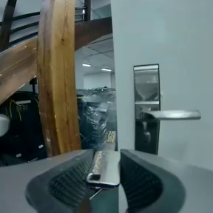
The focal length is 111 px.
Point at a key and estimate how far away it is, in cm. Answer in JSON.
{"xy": [105, 168], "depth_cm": 9.3}
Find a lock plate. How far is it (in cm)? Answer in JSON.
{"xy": [146, 107], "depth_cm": 28.8}
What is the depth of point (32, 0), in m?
1.427
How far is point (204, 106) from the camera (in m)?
0.226
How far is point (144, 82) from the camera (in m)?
0.287
